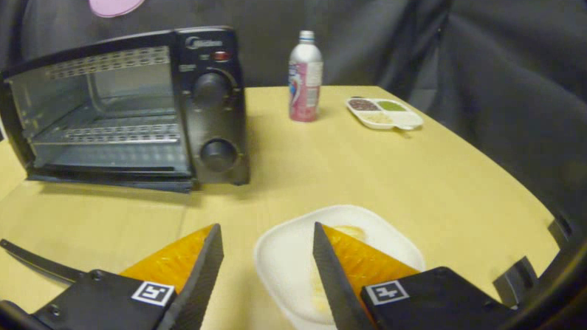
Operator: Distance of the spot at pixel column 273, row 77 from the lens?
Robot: Maybe 72.4 cm.
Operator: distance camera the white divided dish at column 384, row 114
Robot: Maybe 50.2 cm.
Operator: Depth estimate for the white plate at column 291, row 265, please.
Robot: About 20.4 cm.
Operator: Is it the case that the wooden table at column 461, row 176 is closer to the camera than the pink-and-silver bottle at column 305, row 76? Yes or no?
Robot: Yes.
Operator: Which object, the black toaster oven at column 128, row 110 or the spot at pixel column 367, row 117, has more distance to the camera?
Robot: It would be the spot at pixel column 367, row 117.
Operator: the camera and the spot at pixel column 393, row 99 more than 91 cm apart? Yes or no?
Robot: No.
